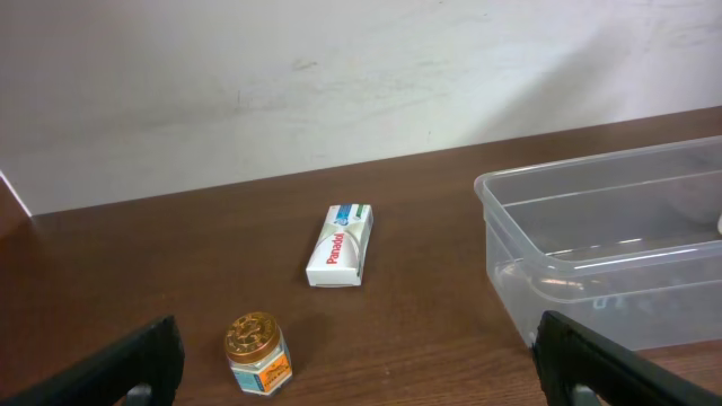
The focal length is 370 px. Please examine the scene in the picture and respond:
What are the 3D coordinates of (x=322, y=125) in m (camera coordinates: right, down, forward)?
(-0.065, -0.125, 0.589)

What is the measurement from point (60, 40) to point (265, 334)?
1.770 feet

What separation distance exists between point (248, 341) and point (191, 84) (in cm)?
43.8

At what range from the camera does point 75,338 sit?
0.350 meters

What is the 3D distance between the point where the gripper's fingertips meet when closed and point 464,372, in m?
0.206

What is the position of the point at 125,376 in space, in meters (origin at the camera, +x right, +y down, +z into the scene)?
(-0.048, 0.035, 0.073)

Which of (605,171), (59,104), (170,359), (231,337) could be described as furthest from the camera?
(59,104)

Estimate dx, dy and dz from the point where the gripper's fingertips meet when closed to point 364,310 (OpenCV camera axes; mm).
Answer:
(3, 63, 237)

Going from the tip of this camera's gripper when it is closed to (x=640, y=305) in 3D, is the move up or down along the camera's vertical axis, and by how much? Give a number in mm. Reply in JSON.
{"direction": "down", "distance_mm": 29}

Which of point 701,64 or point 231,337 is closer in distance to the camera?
point 231,337

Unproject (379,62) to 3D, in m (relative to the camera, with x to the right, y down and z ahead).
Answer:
(0.026, -0.212, 0.550)

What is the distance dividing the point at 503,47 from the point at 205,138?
48.4 cm

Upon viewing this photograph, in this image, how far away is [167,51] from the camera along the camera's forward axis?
1.712 feet

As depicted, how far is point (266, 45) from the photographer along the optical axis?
52.7 centimetres

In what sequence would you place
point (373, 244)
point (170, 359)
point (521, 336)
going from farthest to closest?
point (373, 244) → point (521, 336) → point (170, 359)

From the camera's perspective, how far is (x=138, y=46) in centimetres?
51.6

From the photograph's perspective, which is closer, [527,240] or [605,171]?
[527,240]

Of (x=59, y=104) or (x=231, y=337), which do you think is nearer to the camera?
(x=231, y=337)

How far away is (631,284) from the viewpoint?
0.212 meters

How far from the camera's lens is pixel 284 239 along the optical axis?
1.482ft

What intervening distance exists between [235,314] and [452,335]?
0.666 ft

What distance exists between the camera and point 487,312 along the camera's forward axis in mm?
311

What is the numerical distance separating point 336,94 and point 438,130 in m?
0.177

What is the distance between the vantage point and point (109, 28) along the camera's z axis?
1.653ft

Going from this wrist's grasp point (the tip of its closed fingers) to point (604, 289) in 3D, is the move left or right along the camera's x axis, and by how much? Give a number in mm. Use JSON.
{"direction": "right", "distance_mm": 142}

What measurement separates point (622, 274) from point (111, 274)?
0.508 m

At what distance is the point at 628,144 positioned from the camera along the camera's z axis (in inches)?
21.46
